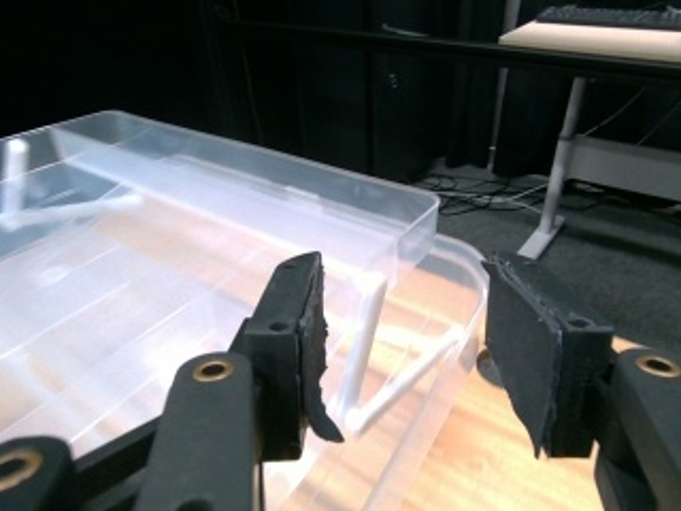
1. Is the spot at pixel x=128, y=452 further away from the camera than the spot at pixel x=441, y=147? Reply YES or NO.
NO
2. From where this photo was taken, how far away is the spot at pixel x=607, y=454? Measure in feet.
0.2
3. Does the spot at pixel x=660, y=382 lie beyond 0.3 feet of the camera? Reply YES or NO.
NO
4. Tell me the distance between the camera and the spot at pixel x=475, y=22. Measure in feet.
5.9
